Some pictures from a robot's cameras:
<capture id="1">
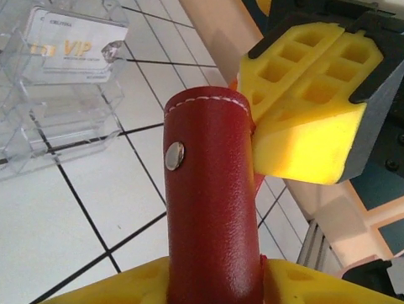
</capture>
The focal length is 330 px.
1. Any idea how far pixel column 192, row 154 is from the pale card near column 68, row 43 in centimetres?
21.5
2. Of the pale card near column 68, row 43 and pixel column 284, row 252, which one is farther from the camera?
pixel column 284, row 252
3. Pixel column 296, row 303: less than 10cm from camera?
Yep.
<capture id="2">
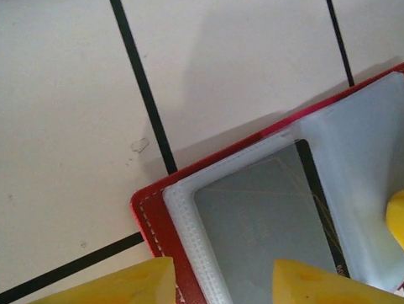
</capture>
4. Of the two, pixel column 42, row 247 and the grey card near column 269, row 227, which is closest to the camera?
pixel column 42, row 247
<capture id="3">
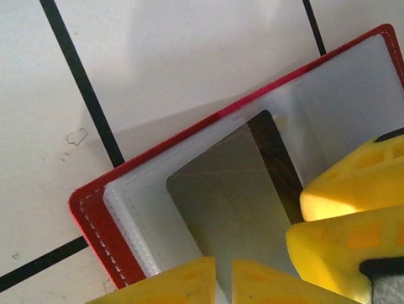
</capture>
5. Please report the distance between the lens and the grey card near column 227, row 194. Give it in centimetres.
11.1
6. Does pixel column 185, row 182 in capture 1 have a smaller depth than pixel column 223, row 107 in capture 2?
Yep.
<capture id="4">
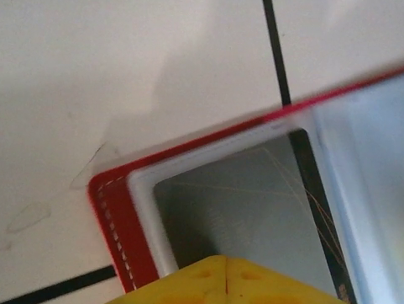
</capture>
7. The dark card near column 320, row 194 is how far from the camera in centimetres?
11.1
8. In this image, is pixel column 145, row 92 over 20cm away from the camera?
Nope.
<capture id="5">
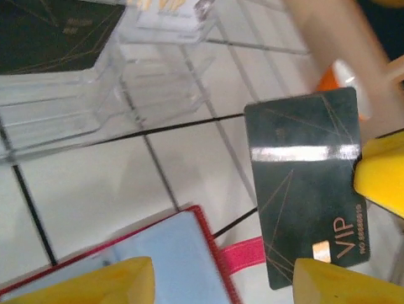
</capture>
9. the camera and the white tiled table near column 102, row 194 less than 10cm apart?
Nope.
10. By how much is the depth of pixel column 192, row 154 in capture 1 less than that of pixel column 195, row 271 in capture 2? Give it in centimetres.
3.9
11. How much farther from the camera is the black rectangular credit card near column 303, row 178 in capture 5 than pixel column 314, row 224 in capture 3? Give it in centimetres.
4.4
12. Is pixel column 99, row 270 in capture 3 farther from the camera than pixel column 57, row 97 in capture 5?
Nope.
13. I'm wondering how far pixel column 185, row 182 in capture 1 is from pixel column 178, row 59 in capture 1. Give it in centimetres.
53.8
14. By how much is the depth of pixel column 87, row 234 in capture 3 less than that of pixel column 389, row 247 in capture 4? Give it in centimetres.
2.1
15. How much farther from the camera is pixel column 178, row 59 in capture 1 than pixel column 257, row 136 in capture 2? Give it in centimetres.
45.1
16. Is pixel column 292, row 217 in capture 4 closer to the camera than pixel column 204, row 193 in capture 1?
Nope.
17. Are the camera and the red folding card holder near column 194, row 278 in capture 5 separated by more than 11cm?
Yep.
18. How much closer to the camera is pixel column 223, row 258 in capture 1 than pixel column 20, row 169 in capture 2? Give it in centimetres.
3.2
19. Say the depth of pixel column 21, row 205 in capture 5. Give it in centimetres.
18.6
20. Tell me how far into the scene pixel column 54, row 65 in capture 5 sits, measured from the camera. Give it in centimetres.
19.7
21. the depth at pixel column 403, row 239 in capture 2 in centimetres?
14.4
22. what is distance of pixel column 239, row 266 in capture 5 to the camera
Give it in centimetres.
27.2
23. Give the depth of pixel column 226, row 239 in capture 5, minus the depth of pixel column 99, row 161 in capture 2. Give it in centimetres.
17.1
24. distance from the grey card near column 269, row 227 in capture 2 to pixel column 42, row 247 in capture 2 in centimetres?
7.8
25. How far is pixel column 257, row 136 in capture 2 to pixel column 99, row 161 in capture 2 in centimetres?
6.1
